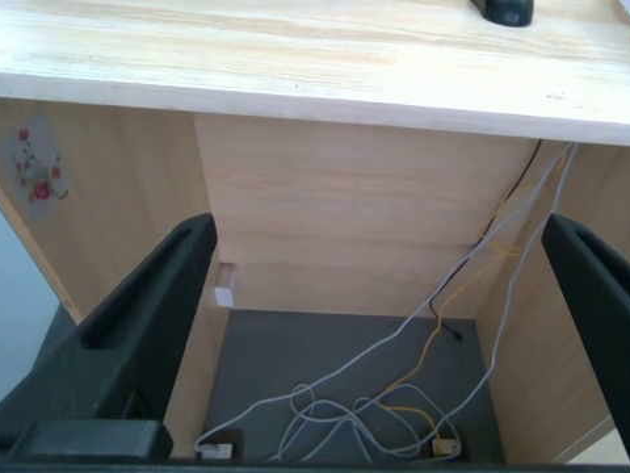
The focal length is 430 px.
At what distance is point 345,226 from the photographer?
103.1 cm

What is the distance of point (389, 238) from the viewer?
1049mm

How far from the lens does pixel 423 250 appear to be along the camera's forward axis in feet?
3.518

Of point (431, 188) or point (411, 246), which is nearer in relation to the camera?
point (431, 188)

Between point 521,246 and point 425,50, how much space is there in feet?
2.598

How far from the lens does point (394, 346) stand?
3.975 ft

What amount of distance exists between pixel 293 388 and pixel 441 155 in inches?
27.36

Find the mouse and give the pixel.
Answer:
[507,11]

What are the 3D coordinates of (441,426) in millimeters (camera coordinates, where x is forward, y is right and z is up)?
(1069, 321, -480)

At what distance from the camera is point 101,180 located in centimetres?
52.0

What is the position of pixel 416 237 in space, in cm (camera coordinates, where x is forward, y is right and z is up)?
(104.4, 24.9, -0.2)

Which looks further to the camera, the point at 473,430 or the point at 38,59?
the point at 473,430

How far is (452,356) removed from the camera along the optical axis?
1.191m

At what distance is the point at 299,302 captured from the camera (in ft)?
4.095

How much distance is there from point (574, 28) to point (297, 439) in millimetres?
1000

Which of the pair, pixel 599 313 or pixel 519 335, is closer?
pixel 599 313

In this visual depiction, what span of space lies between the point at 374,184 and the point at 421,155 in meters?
0.119

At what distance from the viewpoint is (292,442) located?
3.459ft
